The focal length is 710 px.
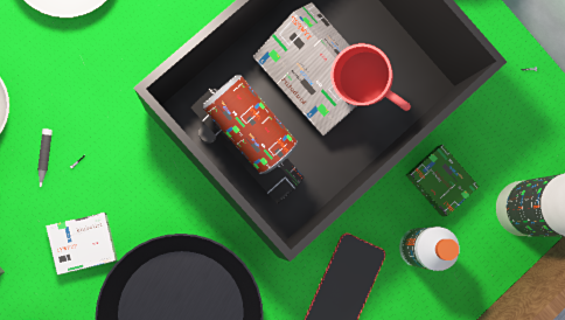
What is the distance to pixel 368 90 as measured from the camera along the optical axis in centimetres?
100.0

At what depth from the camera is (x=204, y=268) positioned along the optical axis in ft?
3.508

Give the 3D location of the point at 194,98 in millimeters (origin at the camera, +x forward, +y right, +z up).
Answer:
(1095, -134, 93)

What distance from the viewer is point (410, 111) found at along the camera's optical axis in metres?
1.127

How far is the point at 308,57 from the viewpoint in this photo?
1.024 metres

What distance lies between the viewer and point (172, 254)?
1066 mm

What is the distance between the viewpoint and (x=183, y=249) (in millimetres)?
1063

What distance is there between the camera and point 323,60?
3.331 feet

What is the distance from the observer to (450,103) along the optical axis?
966 millimetres

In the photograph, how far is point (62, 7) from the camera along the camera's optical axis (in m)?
1.076
